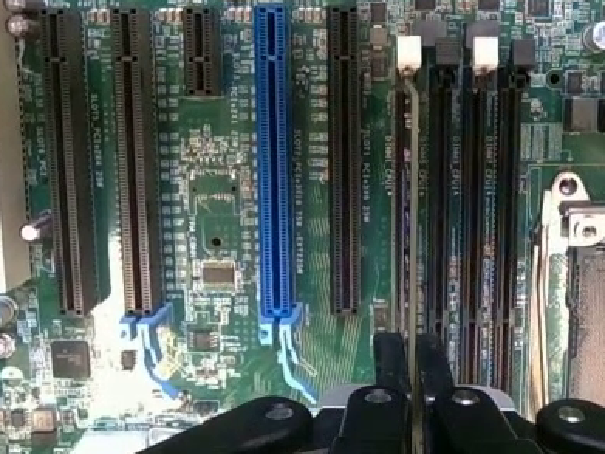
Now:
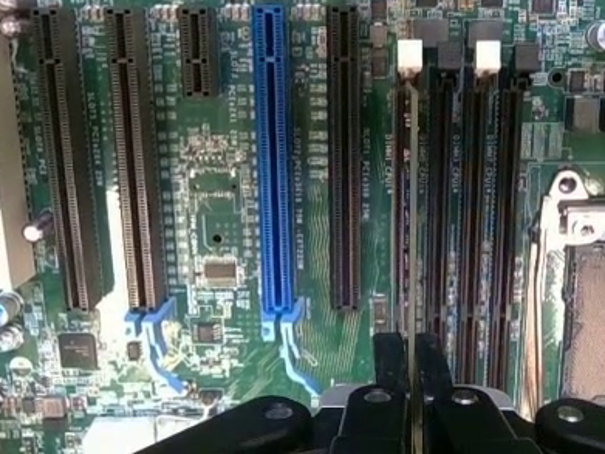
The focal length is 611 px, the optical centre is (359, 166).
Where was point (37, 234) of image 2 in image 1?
[35, 234]
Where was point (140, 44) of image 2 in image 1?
[144, 43]
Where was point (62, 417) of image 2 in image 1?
[52, 431]
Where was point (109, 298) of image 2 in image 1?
[104, 303]
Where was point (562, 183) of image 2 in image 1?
[562, 185]
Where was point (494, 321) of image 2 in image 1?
[497, 328]
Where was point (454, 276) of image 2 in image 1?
[455, 281]
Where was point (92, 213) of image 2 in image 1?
[90, 215]
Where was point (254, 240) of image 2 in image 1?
[253, 244]
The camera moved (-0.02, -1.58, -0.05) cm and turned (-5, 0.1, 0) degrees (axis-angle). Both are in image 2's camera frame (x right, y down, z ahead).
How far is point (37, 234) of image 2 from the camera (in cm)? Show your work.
Same point in image 1: (35, 234)
Lens distortion: small
Corrected for the turn = (35, 234) rotated by (5, -0.1, 0) degrees = (36, 180)
Disparity in y = 180 − 234 = -54 px
Pixels from centre = 180 − 166 = 14 px
Depth = (focal length × move down − pixels from centre × move ahead) / disparity = (611 × (-1.58) − 14 × (-0.05)) / (-54) = (-965.38 − (-0.7)) / (-54) = -964.68 / (-54) = 17.9 cm
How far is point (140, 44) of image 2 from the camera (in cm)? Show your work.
Same point in image 1: (144, 43)
Lens distortion: small
Corrected for the turn = (144, 43) rotated by (5, -0.1, 0) degrees = (138, -14)
Disparity in y = -14 − 44 = -58 px
Pixels from centre = -14 − 166 = -180 px
Depth = (focal length × move down − pixels from centre × move ahead) / disparity = (611 × (-1.58) − (-180) × (-0.05)) / (-58) = (-965.38 − 9) / (-58) = -974.38 / (-58) = 16.8 cm
